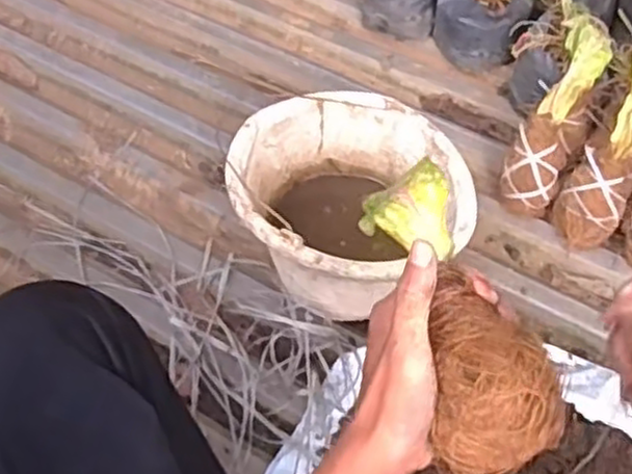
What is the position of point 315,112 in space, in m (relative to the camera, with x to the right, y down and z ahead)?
(0.000, -0.139, 0.836)

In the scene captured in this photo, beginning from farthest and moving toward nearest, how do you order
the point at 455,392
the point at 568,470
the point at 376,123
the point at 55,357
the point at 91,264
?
the point at 91,264
the point at 376,123
the point at 568,470
the point at 55,357
the point at 455,392

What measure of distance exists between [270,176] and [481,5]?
0.373 metres

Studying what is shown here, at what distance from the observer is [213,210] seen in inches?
37.33

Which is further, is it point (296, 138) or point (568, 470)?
point (296, 138)

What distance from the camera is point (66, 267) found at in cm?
92.3

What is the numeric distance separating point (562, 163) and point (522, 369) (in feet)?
1.765

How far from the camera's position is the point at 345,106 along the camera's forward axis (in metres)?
0.824

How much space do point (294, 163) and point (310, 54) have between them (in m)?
0.300

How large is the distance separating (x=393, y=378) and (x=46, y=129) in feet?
2.566

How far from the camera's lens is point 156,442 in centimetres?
47.3

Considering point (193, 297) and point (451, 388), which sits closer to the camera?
point (451, 388)

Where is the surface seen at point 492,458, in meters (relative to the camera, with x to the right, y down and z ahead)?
(0.095, 0.119, 0.413)

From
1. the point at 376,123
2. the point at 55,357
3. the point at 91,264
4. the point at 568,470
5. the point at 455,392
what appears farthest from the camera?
the point at 91,264

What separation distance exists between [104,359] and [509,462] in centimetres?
24.5

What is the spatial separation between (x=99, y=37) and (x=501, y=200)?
631mm

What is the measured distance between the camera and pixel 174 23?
1.119 m

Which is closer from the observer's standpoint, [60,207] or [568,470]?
[568,470]

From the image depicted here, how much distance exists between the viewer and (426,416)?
0.418 meters

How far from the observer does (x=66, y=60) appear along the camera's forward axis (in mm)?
1095

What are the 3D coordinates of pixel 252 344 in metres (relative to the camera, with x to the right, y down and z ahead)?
(-0.068, 0.115, 0.833)

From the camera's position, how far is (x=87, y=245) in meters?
0.939

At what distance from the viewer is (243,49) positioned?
3.593 feet
